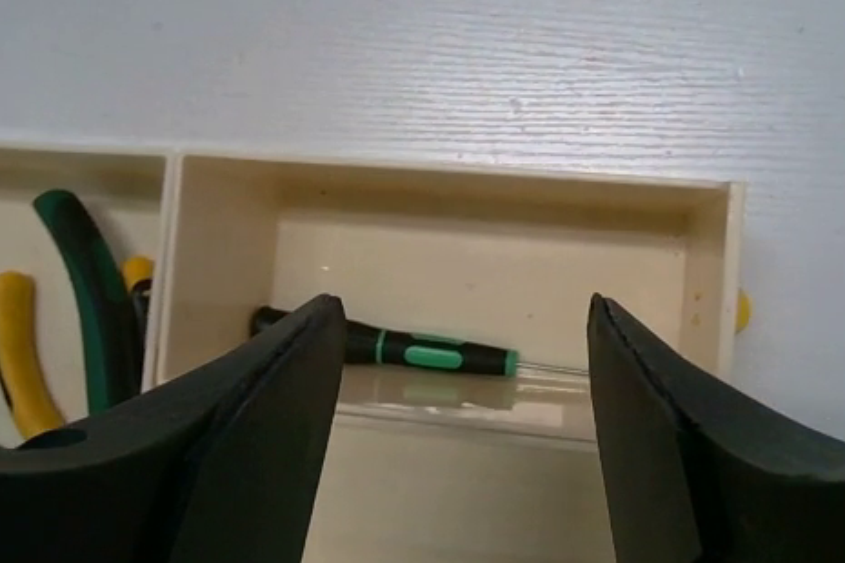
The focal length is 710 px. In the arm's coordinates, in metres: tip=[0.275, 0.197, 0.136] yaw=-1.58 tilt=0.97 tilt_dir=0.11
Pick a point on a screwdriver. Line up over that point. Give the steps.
Screwdriver: pixel (371, 344)
Where the gripper would land: (532, 302)
Offset right in the image ≈ -0.058 m
Offset up in the image ≈ -0.016 m
Image right, in the arm's axes = (cos(yaw), sin(yaw)) = (cos(-1.58), sin(-1.58)) = (-0.009, -1.000)
Image up, in the arm's axes = (-sin(yaw), cos(yaw)) = (1.000, -0.009)
Move = offset right × image right + offset up × image up = -0.058 × (-0.009, -1.000) + (-0.016) × (1.000, -0.009) = (-0.015, 0.058) m
Goal = tip + move = (0.275, 0.197) + (-0.015, 0.058) = (0.260, 0.255) m
Length of the move = √((-0.015)² + 0.058²) = 0.060 m
Lined up before the move (within 0.02 m)? 0.060 ≥ 0.02, so no
